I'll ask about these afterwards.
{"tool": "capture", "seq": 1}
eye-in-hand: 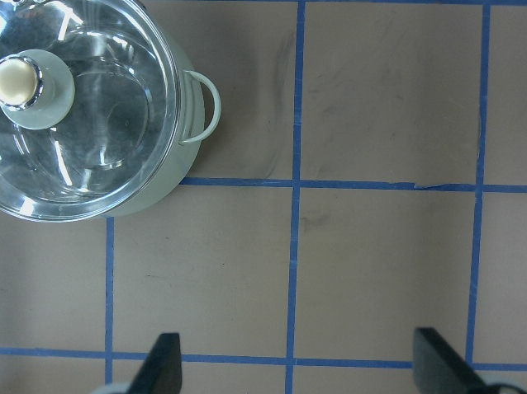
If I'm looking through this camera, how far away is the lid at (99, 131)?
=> It's 386 millimeters away.
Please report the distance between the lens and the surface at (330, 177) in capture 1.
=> That's 492 millimeters.
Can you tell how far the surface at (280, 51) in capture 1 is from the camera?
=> Looks like 483 millimeters.
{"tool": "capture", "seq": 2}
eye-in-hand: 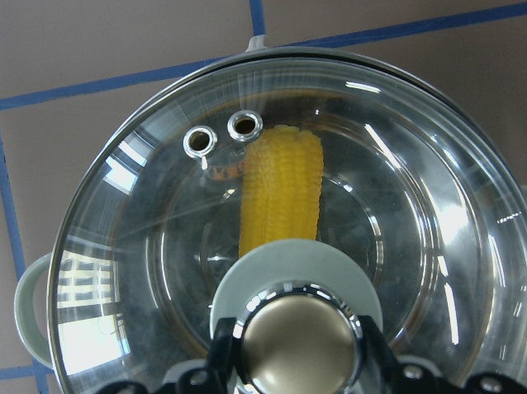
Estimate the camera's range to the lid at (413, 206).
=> Depth: 248 millimeters.
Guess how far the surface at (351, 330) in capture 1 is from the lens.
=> 503 millimeters.
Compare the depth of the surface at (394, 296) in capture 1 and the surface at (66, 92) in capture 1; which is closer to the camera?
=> Should be the surface at (66, 92) in capture 1.
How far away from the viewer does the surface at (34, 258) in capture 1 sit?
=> It's about 512 millimeters away.
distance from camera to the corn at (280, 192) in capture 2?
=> Roughly 224 millimeters.
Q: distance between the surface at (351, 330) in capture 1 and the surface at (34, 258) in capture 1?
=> Straight line: 433 millimeters.
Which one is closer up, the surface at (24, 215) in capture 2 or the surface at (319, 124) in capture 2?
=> I'd say the surface at (319, 124) in capture 2.
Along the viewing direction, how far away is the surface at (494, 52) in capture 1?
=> Roughly 474 millimeters from the viewpoint.
